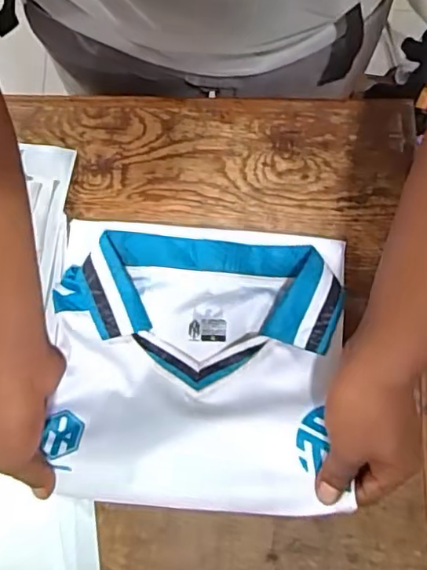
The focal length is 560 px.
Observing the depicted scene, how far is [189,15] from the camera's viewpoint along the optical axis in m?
0.337

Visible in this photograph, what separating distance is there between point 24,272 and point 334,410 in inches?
9.87

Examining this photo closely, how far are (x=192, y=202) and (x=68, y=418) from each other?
0.774 feet

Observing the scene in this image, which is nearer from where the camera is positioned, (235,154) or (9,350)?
(9,350)

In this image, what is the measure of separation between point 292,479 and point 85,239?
289 mm

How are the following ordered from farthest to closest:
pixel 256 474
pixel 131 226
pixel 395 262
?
pixel 131 226
pixel 256 474
pixel 395 262

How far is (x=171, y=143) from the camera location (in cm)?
57.1

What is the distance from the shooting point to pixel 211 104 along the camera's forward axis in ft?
1.896

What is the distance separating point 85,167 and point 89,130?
0.040 metres

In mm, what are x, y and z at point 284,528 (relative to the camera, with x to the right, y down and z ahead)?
(65, 220, 541)

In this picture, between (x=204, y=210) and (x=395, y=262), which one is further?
(x=204, y=210)

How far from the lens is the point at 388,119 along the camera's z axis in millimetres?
584

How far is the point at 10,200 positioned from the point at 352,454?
30.2 centimetres

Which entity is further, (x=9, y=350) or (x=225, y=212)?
(x=225, y=212)

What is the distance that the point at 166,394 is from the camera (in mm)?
515

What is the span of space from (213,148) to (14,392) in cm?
30.7

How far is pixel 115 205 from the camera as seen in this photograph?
0.571 meters

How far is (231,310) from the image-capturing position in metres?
0.531

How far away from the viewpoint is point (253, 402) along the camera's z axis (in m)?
0.504

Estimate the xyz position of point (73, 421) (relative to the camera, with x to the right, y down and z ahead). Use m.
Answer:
(-0.121, 0.116, 0.500)

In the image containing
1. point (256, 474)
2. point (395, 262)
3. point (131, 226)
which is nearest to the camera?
point (395, 262)

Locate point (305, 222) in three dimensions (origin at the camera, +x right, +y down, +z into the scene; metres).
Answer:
(0.094, -0.064, 0.567)

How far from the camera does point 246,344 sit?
0.514 m
